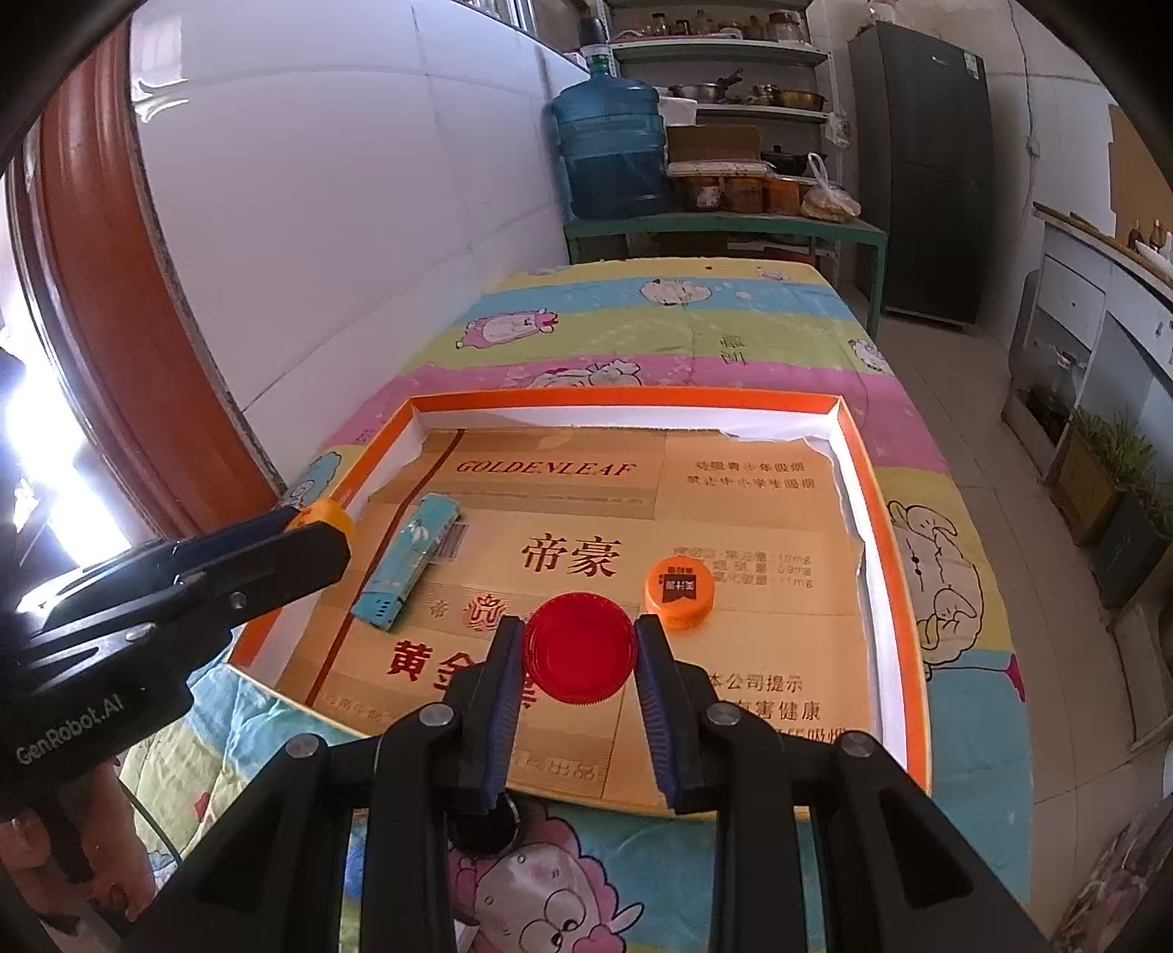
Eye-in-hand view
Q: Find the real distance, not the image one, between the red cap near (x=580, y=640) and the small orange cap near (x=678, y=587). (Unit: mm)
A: They're about 80 mm apart.
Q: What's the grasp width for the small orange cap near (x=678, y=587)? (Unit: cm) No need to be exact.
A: Close to 3 cm.
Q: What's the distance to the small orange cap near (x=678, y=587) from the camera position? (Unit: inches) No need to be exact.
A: It's 7 in away.
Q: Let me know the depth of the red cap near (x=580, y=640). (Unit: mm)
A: Close to 113 mm.
